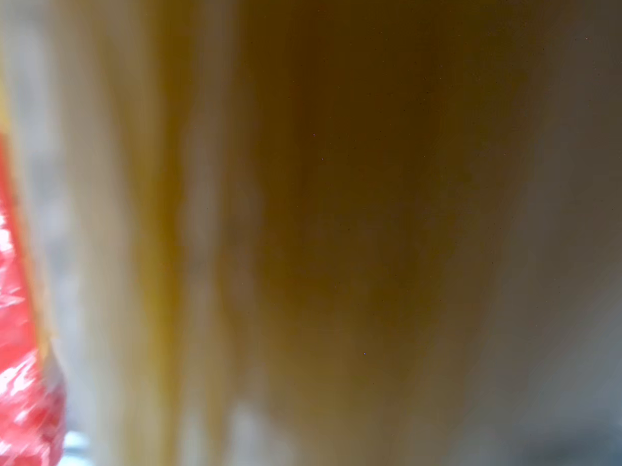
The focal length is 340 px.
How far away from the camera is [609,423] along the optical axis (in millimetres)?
169

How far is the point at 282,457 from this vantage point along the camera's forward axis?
0.165m

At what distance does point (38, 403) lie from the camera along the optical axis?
0.383 feet

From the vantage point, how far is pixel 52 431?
0.407 feet

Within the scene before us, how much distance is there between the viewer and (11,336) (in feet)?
0.362

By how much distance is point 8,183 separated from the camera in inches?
4.10

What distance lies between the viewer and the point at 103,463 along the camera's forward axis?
0.555ft

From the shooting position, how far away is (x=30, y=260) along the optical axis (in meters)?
0.112

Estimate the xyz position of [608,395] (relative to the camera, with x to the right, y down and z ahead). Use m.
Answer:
(0.123, 0.065, 0.165)

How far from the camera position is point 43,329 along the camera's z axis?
11.8cm
